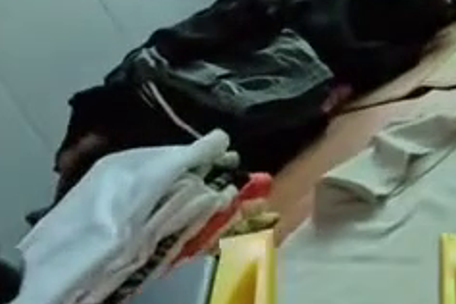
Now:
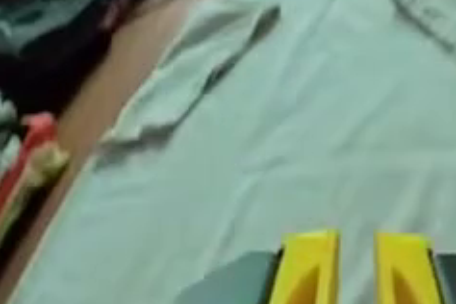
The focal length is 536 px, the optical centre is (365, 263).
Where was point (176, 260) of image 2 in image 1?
out of view
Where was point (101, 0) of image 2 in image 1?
[325, 86]
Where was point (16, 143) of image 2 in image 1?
[232, 189]
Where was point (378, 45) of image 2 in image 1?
out of view
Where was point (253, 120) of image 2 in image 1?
out of view
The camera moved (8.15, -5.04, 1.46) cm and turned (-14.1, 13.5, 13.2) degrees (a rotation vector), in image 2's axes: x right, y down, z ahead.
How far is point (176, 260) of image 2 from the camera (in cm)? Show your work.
Same point in image 1: out of view, so can't triangulate
Estimated depth ≈ 42.2 cm
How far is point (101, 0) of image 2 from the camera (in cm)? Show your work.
Same point in image 1: (325, 86)
Lens distortion: too large to triangulate
Estimated depth ≈ 89.2 cm
